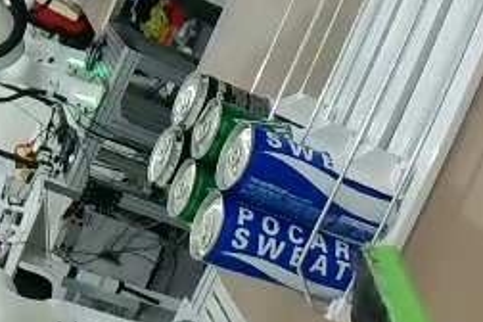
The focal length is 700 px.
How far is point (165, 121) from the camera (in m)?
3.149
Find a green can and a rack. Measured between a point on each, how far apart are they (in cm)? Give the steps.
Green can: at (192, 186), depth ≈ 55.0 cm
Rack: at (388, 110), depth ≈ 57.7 cm
Gap in the image plane ≈ 17.6 cm
Depth gap = 57.7 - 55.0 = 2.7 cm
Total distance = sqrt(gap in the image plane^2 + depth gap^2) = sqrt(17.6^2 + 2.7^2) = 17.8 cm
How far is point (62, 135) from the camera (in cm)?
297.3
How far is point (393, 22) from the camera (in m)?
0.617
